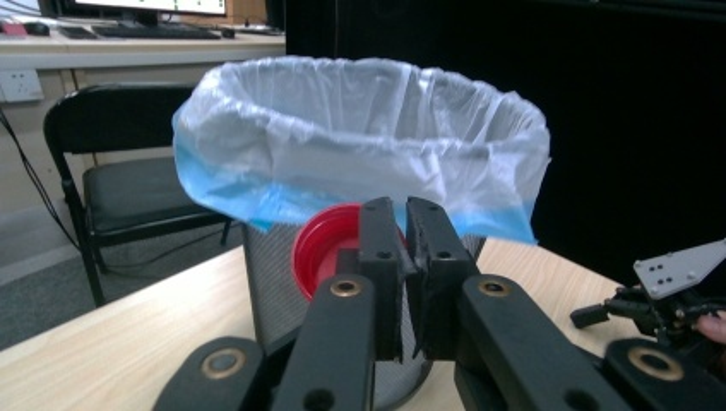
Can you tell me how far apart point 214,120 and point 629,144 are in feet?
3.85

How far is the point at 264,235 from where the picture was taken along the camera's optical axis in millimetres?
247

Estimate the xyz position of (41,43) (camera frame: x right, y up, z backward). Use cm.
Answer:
(-95.1, 48.0, -109.3)

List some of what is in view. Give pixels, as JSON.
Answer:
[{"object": "red round lid-like disc", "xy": [322, 249]}]

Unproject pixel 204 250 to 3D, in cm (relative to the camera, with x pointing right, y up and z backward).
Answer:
(-64.1, -18.2, -149.6)

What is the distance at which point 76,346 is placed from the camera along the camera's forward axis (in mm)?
357

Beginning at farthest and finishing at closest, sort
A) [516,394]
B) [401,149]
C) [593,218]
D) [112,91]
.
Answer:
[593,218] > [112,91] > [401,149] > [516,394]

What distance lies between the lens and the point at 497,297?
69 mm

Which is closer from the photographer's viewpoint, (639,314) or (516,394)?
(516,394)

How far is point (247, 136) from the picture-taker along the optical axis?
0.659 ft

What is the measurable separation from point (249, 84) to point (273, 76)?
3.2 centimetres

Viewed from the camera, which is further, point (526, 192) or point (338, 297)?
point (526, 192)

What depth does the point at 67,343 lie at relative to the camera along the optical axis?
36.0 centimetres

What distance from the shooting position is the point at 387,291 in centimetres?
7.9

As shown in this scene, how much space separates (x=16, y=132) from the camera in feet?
3.58

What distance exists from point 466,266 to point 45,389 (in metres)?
0.41

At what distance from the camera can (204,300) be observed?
0.43 m

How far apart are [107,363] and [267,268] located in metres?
0.22
